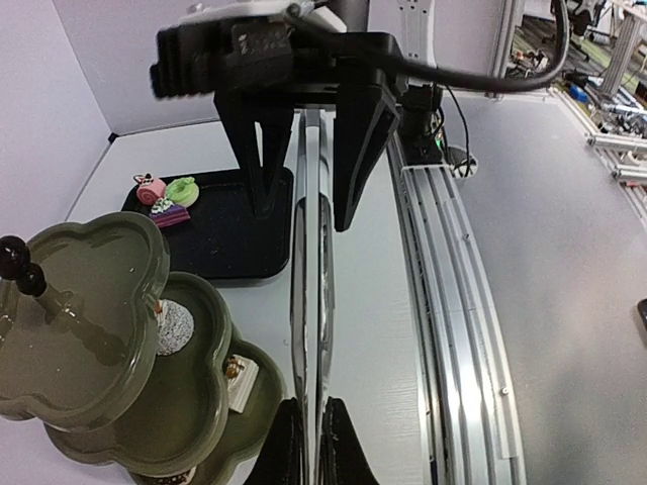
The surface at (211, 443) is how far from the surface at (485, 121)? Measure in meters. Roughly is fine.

It comes to 0.80 m.

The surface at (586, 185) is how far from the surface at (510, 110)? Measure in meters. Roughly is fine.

It comes to 0.28 m.

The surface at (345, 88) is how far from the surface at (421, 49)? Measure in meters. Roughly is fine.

It comes to 0.40 m.

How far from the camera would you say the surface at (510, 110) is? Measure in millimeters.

Approximately 731 mm.

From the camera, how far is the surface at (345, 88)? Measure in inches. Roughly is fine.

The surface at (345, 88) sits about 6 in away.

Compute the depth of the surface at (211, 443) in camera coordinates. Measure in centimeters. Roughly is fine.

The camera is 25 cm from the surface at (211, 443).

